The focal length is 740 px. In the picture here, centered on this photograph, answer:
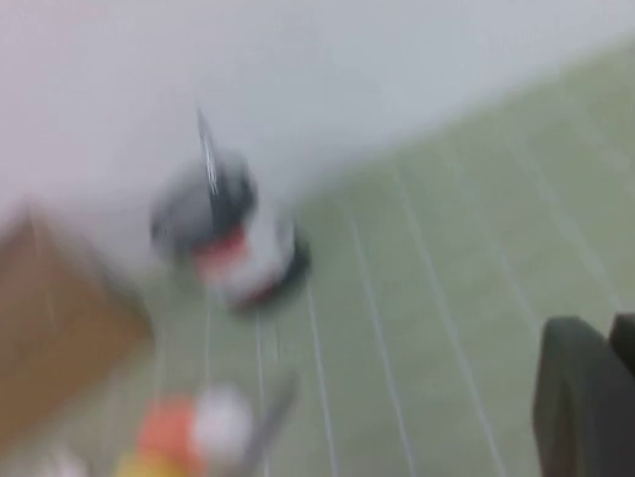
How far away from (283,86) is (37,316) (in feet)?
0.866

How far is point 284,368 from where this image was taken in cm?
52.9

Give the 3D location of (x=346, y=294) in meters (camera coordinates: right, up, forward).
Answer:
(0.022, -0.042, 0.548)

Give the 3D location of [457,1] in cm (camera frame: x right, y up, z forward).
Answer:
(10.3, 17.5, 54.6)

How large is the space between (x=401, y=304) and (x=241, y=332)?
0.138m

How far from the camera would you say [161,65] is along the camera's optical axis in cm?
58.0

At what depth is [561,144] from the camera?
1.764ft

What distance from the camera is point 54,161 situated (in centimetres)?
63.5

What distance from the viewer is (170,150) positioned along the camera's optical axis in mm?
630

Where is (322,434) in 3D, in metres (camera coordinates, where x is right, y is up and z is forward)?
(0.003, -0.125, 0.473)

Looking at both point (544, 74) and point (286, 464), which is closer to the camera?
point (286, 464)

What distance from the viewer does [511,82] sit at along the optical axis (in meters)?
0.588

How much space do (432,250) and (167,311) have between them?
24.9 centimetres

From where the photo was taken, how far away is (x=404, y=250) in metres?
0.549

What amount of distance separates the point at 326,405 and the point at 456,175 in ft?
0.682

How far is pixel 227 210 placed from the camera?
54.7cm

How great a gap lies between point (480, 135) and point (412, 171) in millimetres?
61

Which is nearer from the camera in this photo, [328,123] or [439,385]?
[439,385]

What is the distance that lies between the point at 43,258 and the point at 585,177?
0.403 metres

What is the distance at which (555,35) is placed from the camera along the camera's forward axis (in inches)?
22.16
